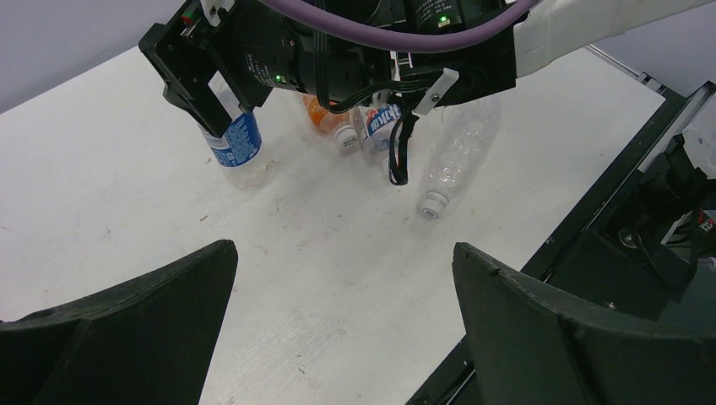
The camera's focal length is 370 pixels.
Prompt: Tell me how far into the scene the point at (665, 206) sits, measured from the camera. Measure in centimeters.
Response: It's roughly 48.8 centimeters from the lens.

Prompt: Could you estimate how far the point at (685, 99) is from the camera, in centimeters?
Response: Its depth is about 64.5 centimeters.

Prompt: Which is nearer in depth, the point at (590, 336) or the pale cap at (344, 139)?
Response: The point at (590, 336), by the look of it.

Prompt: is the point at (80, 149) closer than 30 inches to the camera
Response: Yep.

